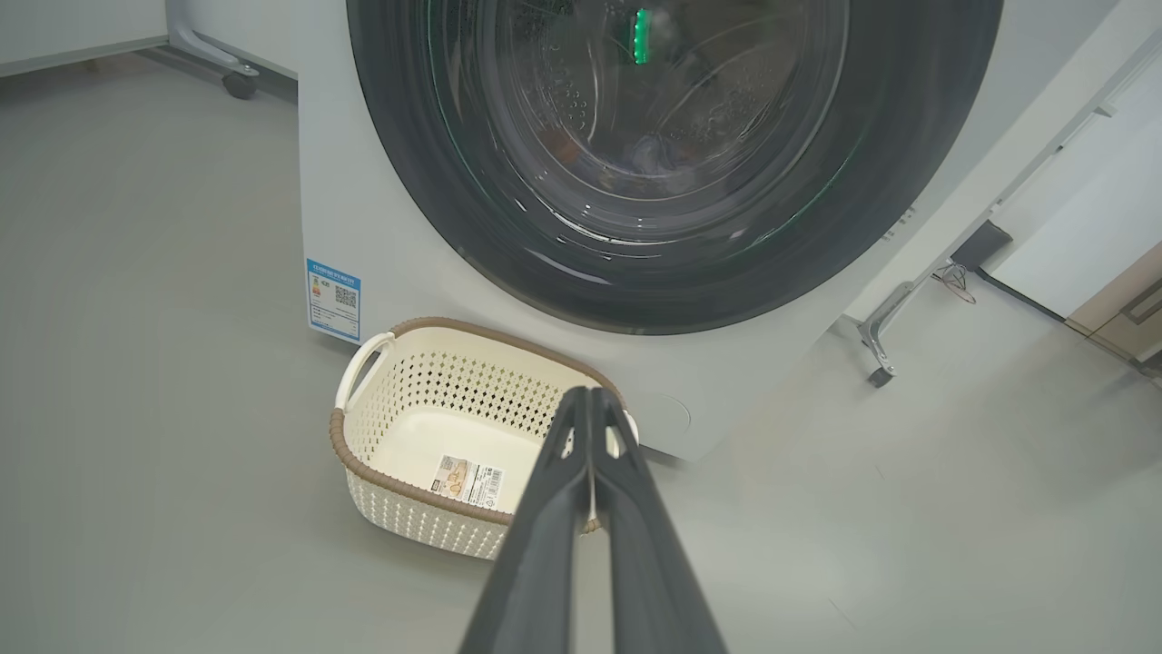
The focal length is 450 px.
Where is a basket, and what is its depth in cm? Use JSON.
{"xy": [441, 421], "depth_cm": 54.9}
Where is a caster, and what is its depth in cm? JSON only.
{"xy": [240, 84], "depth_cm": 88.2}
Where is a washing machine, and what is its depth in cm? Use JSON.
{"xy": [615, 175], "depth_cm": 43.2}
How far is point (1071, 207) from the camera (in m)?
2.275
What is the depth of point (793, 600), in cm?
56.3
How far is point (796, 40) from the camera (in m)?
0.340
